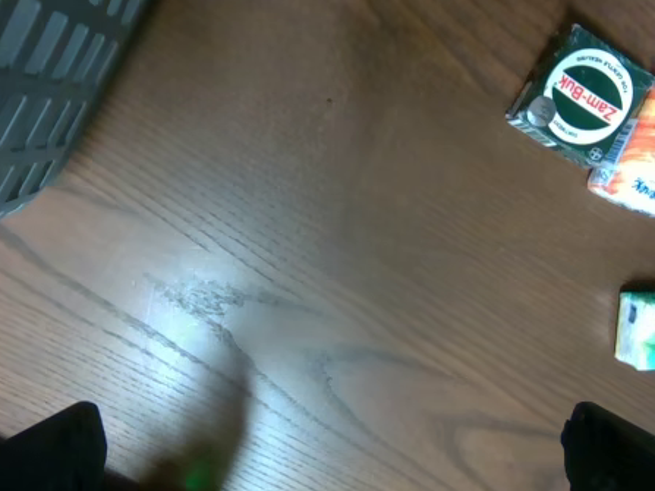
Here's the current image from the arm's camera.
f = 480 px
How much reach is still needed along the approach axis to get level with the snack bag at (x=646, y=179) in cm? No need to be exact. 22 centimeters
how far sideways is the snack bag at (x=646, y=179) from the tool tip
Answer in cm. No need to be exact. right by 20 centimeters
